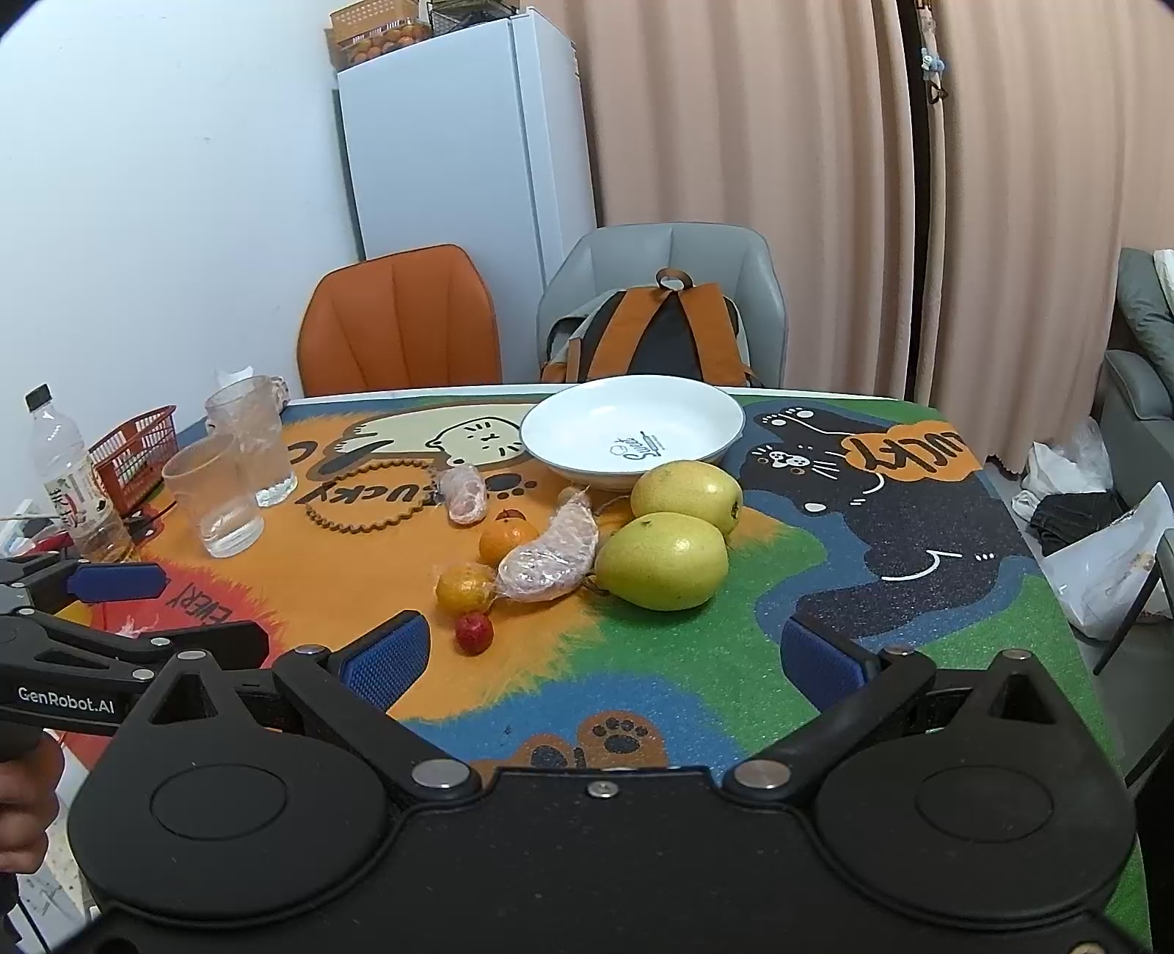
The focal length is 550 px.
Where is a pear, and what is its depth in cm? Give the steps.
Location: (666, 561)
Edges: (596, 561), (727, 561)
Apparent size = 727 − 596 = 131 px
Actual size ≈ 8.3 cm
Distance from the camera = focal length × actual size ÷ apparent size = 550 × 8.3 ÷ 131 = 34.8 cm
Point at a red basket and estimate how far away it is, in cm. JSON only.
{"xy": [132, 455], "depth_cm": 56.4}
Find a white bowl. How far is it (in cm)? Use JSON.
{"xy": [601, 432], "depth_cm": 56.2}
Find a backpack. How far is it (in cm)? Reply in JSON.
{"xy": [650, 329], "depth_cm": 91.2}
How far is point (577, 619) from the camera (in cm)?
35.5
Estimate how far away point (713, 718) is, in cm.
27.8
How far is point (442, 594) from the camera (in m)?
0.348
